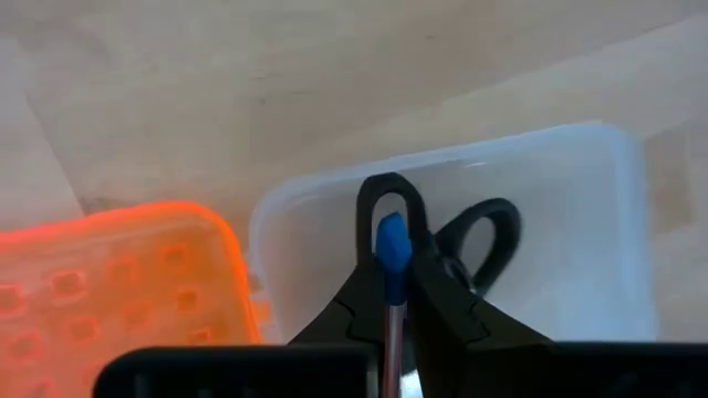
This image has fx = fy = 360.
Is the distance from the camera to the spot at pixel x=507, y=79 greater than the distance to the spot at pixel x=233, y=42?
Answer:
Yes
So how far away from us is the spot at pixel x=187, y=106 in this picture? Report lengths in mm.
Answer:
The depth of the spot at pixel x=187, y=106 is 125 mm.
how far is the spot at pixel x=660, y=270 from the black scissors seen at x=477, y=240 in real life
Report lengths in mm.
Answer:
A straight line from the black scissors seen at x=477, y=240 to the spot at pixel x=660, y=270 would be 107 mm long.
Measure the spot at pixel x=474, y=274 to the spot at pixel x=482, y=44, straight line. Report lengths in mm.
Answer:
Measured in 3D, the distance from the spot at pixel x=474, y=274 to the spot at pixel x=482, y=44 is 95 mm.
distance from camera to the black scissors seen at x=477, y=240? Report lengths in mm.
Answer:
The z-distance from the camera to the black scissors seen at x=477, y=240 is 149 mm.
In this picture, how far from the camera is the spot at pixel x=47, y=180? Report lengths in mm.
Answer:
The depth of the spot at pixel x=47, y=180 is 119 mm.
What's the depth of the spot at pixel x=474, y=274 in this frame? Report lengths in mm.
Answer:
The z-distance from the camera to the spot at pixel x=474, y=274 is 151 mm.
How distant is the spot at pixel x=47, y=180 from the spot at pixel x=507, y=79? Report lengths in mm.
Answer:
The straight-line distance between the spot at pixel x=507, y=79 and the spot at pixel x=47, y=180 is 175 mm.
